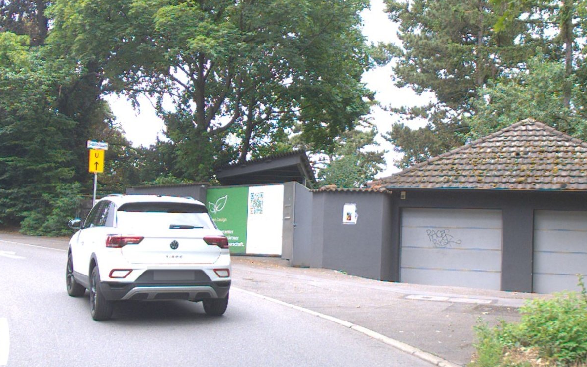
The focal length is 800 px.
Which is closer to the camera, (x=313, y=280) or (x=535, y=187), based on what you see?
(x=313, y=280)

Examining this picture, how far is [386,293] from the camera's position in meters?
14.4

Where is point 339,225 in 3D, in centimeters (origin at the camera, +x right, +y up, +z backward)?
(113, -99, -1957)

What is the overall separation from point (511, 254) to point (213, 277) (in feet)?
37.2

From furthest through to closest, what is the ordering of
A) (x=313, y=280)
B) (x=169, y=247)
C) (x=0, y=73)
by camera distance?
(x=0, y=73) > (x=313, y=280) > (x=169, y=247)

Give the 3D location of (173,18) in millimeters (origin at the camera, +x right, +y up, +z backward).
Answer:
(-3213, 4222, -21499)

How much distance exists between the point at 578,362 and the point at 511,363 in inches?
22.5

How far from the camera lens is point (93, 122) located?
37.8 m

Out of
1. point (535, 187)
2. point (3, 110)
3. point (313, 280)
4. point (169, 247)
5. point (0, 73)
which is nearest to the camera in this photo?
point (169, 247)

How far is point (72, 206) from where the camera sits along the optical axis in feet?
96.2

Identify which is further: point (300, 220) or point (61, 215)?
point (61, 215)

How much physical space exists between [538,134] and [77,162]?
19.8 metres

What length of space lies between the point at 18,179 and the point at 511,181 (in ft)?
65.8

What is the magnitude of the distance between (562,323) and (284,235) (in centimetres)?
1560

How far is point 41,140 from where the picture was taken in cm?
2966

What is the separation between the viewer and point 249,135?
100 ft

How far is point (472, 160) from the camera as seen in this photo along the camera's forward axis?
20.6 metres

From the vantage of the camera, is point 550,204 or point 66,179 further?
point 66,179

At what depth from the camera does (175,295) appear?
9.48 metres

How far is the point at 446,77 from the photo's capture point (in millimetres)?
33357

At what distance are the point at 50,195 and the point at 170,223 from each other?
21.8 m

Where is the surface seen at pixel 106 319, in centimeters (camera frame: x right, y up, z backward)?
(-227, -157, -964)

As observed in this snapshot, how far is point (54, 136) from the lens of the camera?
34129 mm
